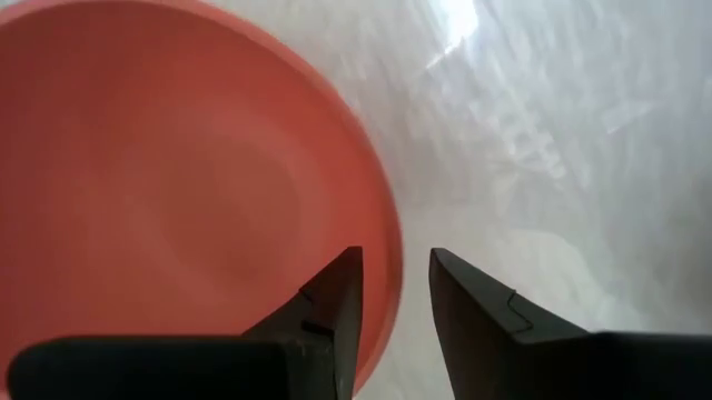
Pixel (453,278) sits 8.0cm from the camera.
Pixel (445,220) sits 18.7cm from the camera.
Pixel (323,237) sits 17.1cm from the camera.
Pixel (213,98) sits 15.9cm from the camera.
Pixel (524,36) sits 16.7cm from the camera.
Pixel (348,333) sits 7.4cm from the camera.
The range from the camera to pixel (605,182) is 17.7cm.
